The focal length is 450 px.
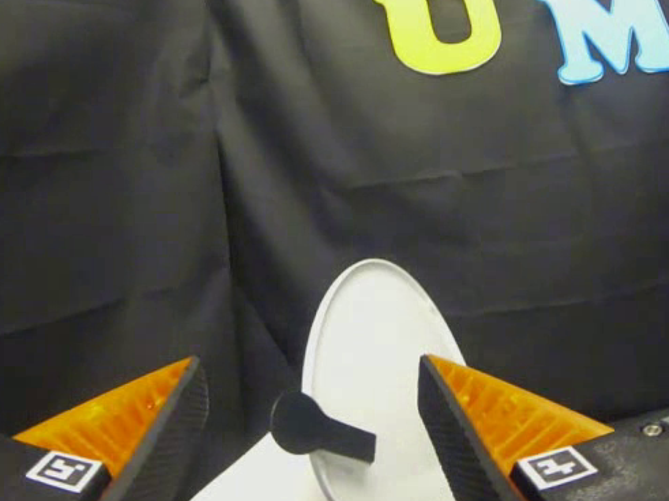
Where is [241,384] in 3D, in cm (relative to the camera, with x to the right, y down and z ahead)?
(-23.6, 41.3, 111.7)

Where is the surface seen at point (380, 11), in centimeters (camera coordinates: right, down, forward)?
(13.2, -73.1, 103.7)

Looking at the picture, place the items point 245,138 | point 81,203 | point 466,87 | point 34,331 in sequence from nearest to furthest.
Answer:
point 34,331
point 81,203
point 466,87
point 245,138

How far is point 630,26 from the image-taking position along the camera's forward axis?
0.82 meters

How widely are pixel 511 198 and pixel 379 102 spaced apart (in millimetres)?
431

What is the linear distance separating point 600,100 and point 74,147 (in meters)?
1.21

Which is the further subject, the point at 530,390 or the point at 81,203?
the point at 530,390

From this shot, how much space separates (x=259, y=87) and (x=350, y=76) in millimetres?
255

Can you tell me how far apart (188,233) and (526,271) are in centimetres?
82.9

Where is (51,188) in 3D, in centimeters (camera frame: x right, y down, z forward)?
(-55.5, -11.7, 74.4)

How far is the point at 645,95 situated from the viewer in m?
0.85

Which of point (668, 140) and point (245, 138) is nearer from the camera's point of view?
point (668, 140)

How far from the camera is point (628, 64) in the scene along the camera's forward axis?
2.774ft

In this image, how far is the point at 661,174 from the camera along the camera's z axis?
2.871ft

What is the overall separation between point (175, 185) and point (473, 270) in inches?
30.18

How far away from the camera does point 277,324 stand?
1.24 metres

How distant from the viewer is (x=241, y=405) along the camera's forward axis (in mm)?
1104

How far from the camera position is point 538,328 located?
3.453 feet

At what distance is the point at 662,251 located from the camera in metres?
0.91

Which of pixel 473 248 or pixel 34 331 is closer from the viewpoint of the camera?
pixel 34 331

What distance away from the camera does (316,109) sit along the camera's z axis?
1114mm

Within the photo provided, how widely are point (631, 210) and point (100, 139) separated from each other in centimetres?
125.1

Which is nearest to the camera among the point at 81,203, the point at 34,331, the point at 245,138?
the point at 34,331
